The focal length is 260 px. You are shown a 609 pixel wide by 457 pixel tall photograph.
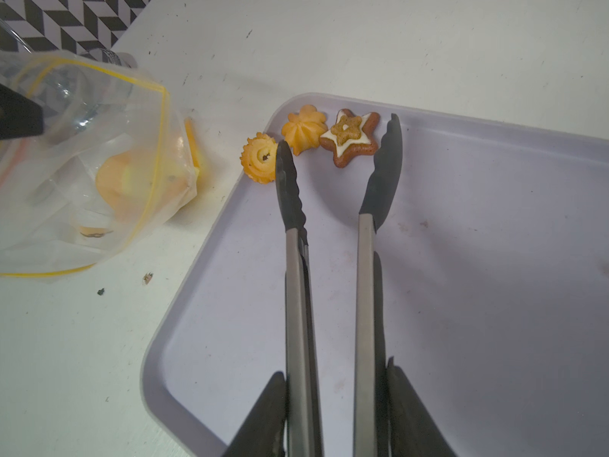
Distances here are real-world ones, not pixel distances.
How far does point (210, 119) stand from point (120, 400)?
10.14 inches

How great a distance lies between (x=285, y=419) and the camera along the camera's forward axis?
3.01 inches

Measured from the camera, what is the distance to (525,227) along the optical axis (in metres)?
0.162

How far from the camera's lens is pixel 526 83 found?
0.199 m

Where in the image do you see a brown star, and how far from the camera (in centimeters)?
[349, 136], 20.9 centimeters

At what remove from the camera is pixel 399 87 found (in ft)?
0.762

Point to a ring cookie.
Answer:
(257, 158)

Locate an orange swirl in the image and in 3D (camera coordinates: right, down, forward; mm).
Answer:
(304, 132), at (1, -78, 226)

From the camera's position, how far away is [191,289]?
0.217 m

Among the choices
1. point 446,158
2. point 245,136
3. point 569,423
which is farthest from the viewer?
point 245,136

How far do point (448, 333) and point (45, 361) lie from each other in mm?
341

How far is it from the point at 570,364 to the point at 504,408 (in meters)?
0.042

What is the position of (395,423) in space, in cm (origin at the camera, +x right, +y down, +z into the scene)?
(2.4, 4.8, 6.6)

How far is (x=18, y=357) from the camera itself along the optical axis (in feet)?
0.825

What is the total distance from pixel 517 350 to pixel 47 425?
356mm

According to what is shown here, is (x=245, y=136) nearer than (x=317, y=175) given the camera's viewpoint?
No

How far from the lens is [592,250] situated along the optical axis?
0.147 m

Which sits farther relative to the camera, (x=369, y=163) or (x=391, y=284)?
(x=369, y=163)

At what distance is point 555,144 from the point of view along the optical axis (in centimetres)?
17.4

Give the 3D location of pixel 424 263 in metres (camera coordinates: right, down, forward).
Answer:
(0.082, 0.022, 0.171)
